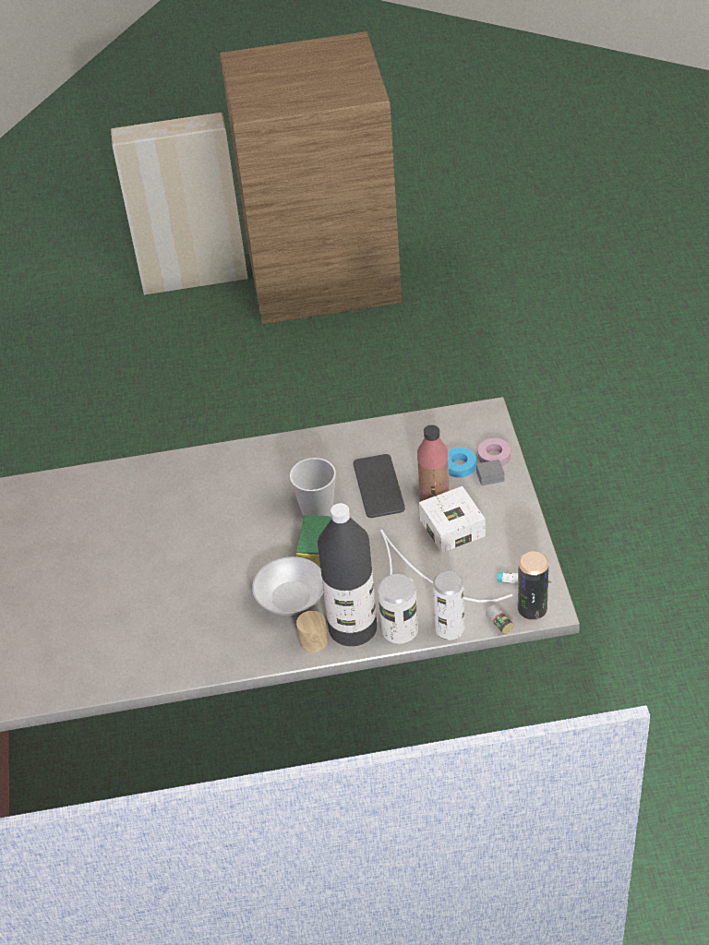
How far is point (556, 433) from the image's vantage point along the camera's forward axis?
411.4 centimetres

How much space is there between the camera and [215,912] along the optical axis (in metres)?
2.567

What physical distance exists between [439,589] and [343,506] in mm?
237

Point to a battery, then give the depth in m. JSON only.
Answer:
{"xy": [499, 619], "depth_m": 2.732}

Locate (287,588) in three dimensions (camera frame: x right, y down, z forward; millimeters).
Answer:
(-123, 213, 2842)

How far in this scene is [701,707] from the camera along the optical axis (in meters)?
3.479

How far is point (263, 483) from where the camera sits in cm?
303.8

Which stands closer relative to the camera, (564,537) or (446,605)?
(446,605)

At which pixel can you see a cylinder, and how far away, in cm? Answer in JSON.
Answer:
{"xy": [312, 631], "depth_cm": 270.5}

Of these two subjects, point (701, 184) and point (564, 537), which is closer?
point (564, 537)

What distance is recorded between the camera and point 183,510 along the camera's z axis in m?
3.001

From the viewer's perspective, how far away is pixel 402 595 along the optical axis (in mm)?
2659

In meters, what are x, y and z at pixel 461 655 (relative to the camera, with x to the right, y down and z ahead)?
(0.250, 0.430, 3.625)

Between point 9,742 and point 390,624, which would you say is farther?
point 9,742

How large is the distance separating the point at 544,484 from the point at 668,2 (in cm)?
208.2

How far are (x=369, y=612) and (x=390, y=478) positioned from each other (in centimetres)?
39.1

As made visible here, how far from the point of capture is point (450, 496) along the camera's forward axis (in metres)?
2.911

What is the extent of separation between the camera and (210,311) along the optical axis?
4.563m

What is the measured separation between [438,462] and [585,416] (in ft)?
4.481
